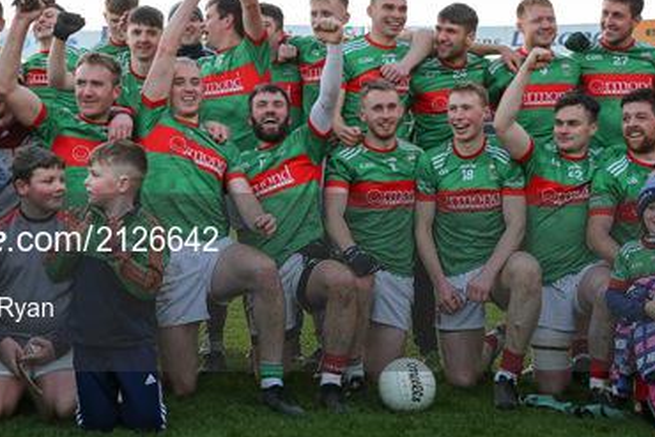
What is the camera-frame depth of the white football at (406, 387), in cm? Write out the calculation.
Edges: (377, 384), (436, 384)
Real span across the view ~ 27.3 cm
Span in the image = 436 - 377 = 59 px
Focal length ~ 1060 px
Distance = focal length * real span / span in the image = 1060 * 27.3 / 59 = 490.5 cm
